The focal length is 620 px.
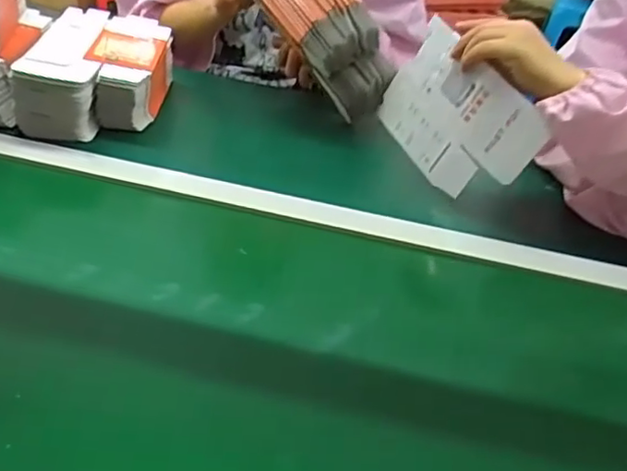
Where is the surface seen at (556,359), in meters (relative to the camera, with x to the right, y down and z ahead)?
(0.285, 0.146, 0.726)

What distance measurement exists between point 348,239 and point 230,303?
0.382 m

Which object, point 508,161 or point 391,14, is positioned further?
point 391,14

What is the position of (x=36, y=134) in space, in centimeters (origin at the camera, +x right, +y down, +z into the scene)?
(-33.6, -12.2, 75.4)

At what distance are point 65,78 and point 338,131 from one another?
393 millimetres

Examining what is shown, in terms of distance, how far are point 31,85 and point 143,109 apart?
13.6 cm

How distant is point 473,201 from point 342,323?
36.1 cm

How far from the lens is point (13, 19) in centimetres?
78.5

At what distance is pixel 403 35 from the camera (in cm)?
109.8

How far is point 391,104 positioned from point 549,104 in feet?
0.710

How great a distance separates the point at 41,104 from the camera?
71.6cm

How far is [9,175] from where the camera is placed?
771mm

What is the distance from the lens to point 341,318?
537 millimetres

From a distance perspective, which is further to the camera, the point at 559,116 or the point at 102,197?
the point at 102,197

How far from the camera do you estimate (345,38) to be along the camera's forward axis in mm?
762

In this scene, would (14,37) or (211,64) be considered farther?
(211,64)

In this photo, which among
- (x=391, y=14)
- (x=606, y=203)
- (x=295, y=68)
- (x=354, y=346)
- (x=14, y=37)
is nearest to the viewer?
(x=354, y=346)

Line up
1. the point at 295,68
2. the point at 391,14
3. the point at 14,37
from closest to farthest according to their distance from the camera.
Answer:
the point at 14,37, the point at 295,68, the point at 391,14

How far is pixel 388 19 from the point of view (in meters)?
1.067

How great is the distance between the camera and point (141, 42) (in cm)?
83.1

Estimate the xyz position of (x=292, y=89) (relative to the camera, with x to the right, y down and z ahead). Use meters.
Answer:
(-0.036, -0.249, 1.063)

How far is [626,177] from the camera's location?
2.156 feet

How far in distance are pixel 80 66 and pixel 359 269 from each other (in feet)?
1.468
